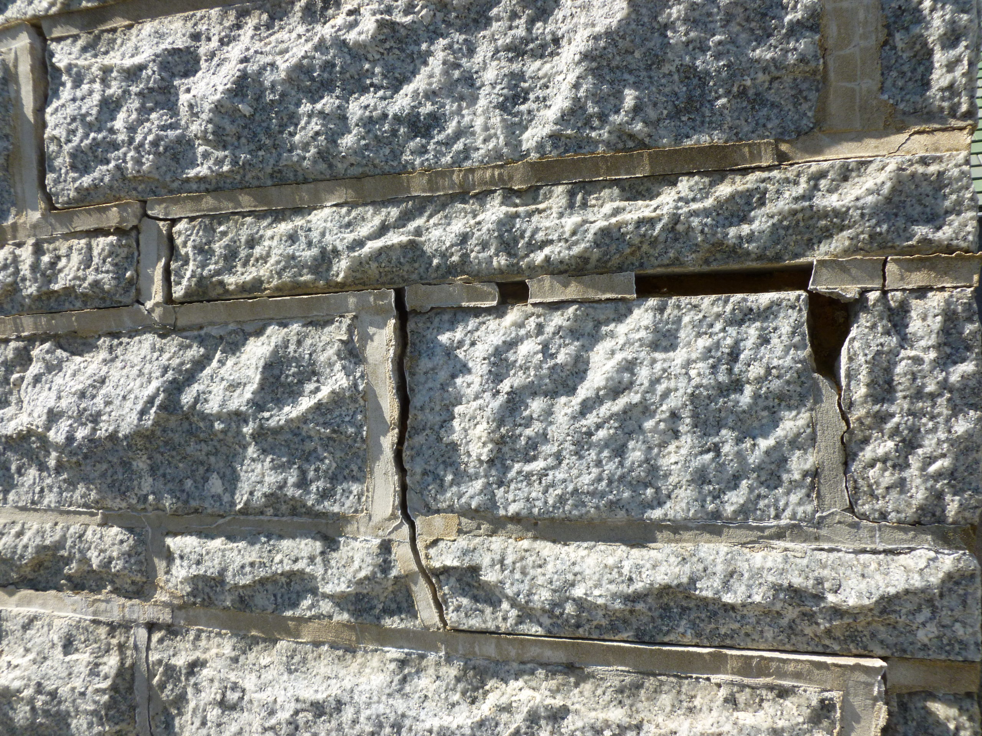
Say the depth of the quarry-faced stone at pixel (590, 230). Answer in inches.

The distance between the camera and the quarry-faced stone at pixel (590, 230) comes out to 40.4 inches.

distance camera the spot at (622, 464)
Answer in inches.

By my estimate, the spot at (622, 464) is 40.1 inches from the camera.

quick q: the spot at (717, 468) under 73 inches from the cam?

yes

Tell me how far into the scene the spot at (576, 33) sits, measured from the camera. Answer in inches.

Relative to the camera, the spot at (576, 33) sits at a depth of 40.0 inches.

In this picture, how far from the camera is the spot at (450, 71)? Answer in inches.

The camera sees the spot at (450, 71) at a depth of 41.6 inches.

